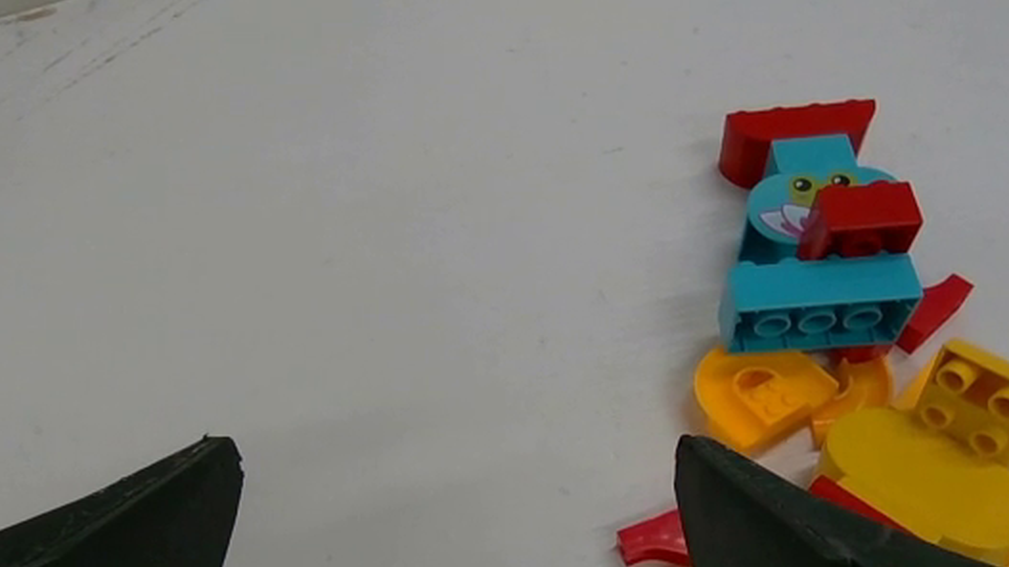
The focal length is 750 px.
If the teal face block at (x=791, y=303) tows the small translucent red lego at (x=944, y=297) behind it, which way is the pair heading in the image, right or left?
1. right
2. left
Answer: 2
Would a hand coming straight in from the left edge of the frame pass the small translucent red lego at (x=944, y=297)'s horizontal position before reaching the teal face block at (x=791, y=303)'s?
1. yes
2. no
Answer: 2
